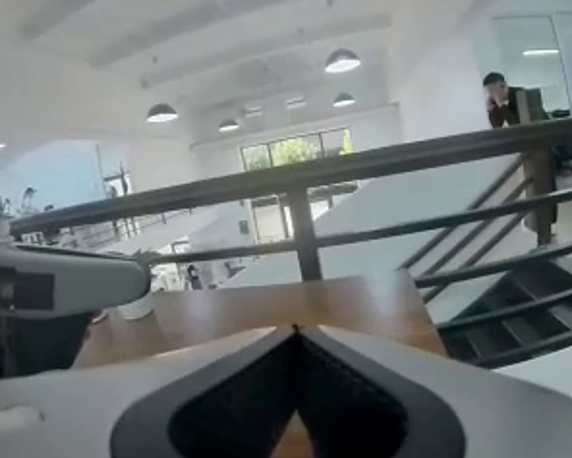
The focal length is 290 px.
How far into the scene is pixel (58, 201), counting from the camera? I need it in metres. 5.285
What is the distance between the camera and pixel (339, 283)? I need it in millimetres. 666
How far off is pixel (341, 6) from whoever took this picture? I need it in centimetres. 377.4
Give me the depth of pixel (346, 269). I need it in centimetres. 211.2
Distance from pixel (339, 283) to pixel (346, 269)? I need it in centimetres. 149.1
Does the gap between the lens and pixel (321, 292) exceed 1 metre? No.
